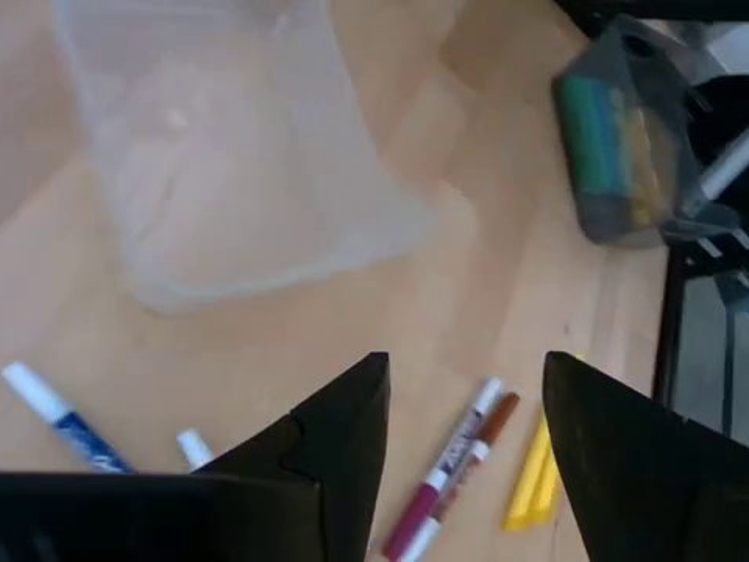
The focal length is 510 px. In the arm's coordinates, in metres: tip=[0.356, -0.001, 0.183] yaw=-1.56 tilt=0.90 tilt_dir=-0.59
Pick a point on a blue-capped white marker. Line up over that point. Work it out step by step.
Blue-capped white marker: at (35, 391)
Going straight down, the gripper lands at: (211, 430)
Gap right in the picture ≈ -0.076 m
Gap up in the picture ≈ 0.012 m
Picture right, in the arm's axes = (cos(yaw), sin(yaw)) = (cos(-1.56), sin(-1.56)) = (0.011, -1.000)
Picture up, in the arm's axes = (-sin(yaw), cos(yaw)) = (1.000, 0.011)
Move = gap right * picture right + gap up * picture up = -0.076 * (0.011, -1.000) + 0.012 * (1.000, 0.011) = (0.011, 0.076) m
New position = tip + move = (0.356, -0.001) + (0.011, 0.076) = (0.367, 0.075) m
Distance to move = sqrt(0.011^2 + 0.076^2) = 0.077 m
Lined up already (within 0.02 m)? 0.077 >= 0.02, so no
